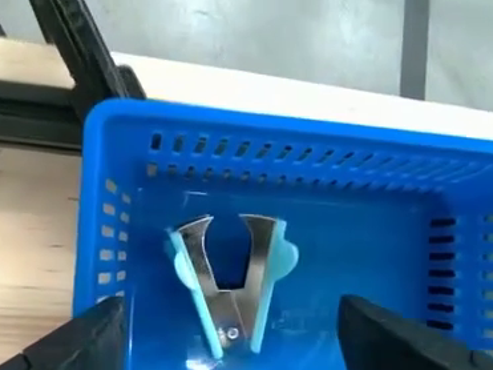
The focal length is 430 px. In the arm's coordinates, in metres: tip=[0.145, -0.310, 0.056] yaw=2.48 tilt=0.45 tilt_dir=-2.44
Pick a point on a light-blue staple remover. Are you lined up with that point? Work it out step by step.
Light-blue staple remover: pixel (229, 313)
Spot straight below the gripper: (210, 298)
Offset right in the picture ≈ 0.007 m
Offset up in the picture ≈ -0.006 m
Picture right, in the arm's axes = (cos(yaw), sin(yaw)) = (cos(2.48), sin(2.48)) = (-0.789, 0.614)
Picture up, in the arm's axes = (-sin(yaw), cos(yaw)) = (-0.614, -0.789)
Move = offset right × picture right + offset up × picture up = 0.007 × (-0.789, 0.614) + (-0.006) × (-0.614, -0.789) = (-0.002, 0.009) m
Goal = tip + move = (0.145, -0.310) + (-0.002, 0.009) = (0.143, -0.301) m
Length of the move = √((-0.002)² + 0.009²) = 0.009 m
Lined up (within 0.02 m)? 0.009 < 0.02, so yes
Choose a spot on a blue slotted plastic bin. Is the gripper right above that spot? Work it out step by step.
Blue slotted plastic bin: pixel (431, 179)
Spot straight below the gripper: (210, 298)
Offset right in the picture ≈ 0.080 m
Offset up in the picture ≈ 0.045 m
Picture right, in the arm's axes = (cos(yaw), sin(yaw)) = (cos(2.48), sin(2.48)) = (-0.789, 0.614)
Picture up, in the arm's axes = (-sin(yaw), cos(yaw)) = (-0.614, -0.789)
Move = offset right × picture right + offset up × picture up = 0.080 × (-0.789, 0.614) + 0.045 × (-0.614, -0.789) = (-0.091, 0.014) m
Goal = tip + move = (0.145, -0.310) + (-0.091, 0.014) = (0.054, -0.296) m
Length of the move = √((-0.091)² + 0.014²) = 0.092 m
Lined up (within 0.02 m)? 0.092 ≥ 0.02, so no
